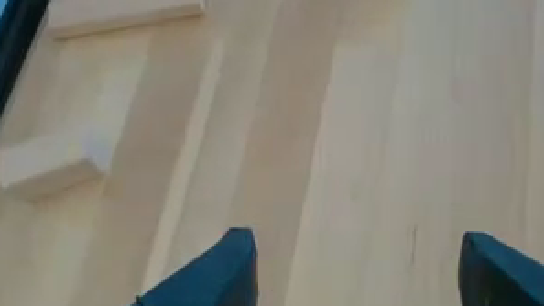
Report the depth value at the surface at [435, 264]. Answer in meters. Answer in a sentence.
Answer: As far as I can tell, the surface at [435, 264] is 0.363 metres from the camera.
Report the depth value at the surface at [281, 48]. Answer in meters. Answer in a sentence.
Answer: As far as I can tell, the surface at [281, 48] is 0.450 metres from the camera.
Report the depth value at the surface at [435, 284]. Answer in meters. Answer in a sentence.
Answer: As far as I can tell, the surface at [435, 284] is 0.358 metres from the camera.
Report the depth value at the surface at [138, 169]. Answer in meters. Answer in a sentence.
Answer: As far as I can tell, the surface at [138, 169] is 0.427 metres from the camera.
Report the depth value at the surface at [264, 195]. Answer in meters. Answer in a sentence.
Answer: As far as I can tell, the surface at [264, 195] is 0.402 metres from the camera.
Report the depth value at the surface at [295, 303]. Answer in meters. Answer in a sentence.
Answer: As far as I can tell, the surface at [295, 303] is 0.369 metres from the camera.
